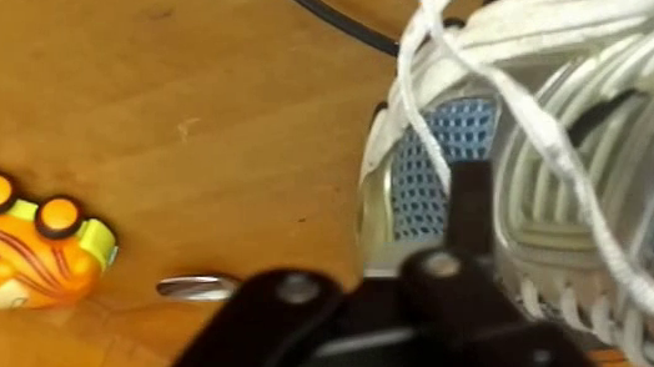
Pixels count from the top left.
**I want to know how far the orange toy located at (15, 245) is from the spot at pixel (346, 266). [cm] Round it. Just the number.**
21

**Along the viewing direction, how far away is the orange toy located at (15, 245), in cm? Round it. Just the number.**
64

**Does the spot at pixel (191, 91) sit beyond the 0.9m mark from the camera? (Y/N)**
N

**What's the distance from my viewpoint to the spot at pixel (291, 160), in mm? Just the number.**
531

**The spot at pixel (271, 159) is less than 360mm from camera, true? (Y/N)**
N

